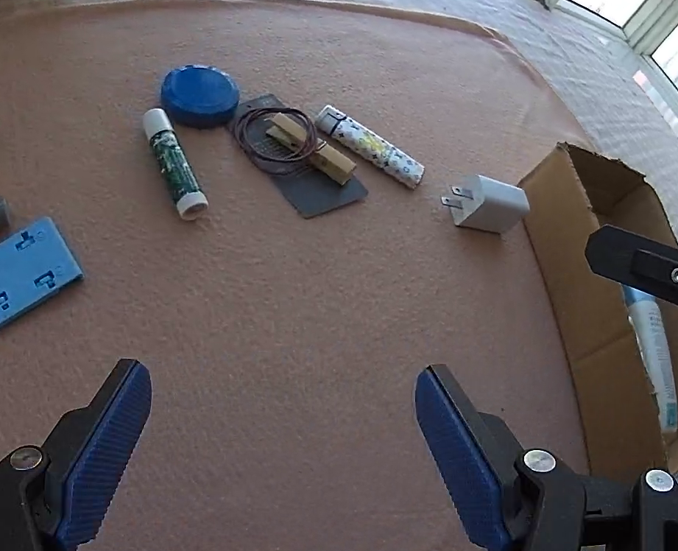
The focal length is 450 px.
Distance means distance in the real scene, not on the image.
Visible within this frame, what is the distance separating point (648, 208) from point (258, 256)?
39.2 centimetres

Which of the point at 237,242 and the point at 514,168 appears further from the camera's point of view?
the point at 514,168

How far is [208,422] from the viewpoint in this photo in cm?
18.7

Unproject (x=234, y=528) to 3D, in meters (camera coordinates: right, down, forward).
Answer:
(-0.041, 0.110, 0.170)

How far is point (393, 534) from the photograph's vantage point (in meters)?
0.197

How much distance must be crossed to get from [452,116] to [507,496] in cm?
36.1

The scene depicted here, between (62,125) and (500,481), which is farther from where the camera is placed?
(62,125)

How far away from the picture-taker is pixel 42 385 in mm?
160

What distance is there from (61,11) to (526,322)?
41.2 cm

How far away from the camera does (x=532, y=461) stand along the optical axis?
78mm

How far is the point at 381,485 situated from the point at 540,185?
9.80 inches

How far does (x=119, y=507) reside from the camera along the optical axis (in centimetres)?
15.4

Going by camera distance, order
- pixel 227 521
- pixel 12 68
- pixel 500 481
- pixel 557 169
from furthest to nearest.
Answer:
pixel 557 169 > pixel 12 68 > pixel 227 521 > pixel 500 481

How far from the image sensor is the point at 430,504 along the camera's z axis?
0.212 meters

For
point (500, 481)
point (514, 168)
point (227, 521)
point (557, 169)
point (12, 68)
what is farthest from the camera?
point (514, 168)

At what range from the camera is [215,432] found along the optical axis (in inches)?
7.34

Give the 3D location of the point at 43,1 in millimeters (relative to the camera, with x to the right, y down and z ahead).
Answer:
(-229, -217, 254)

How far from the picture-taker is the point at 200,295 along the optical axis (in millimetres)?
211

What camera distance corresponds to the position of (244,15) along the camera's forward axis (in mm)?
329

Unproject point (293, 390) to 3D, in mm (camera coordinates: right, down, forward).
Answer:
(-21, 55, 211)

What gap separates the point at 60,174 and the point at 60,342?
0.307 feet

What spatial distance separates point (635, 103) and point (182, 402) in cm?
101.7

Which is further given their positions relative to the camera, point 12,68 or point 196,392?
point 12,68
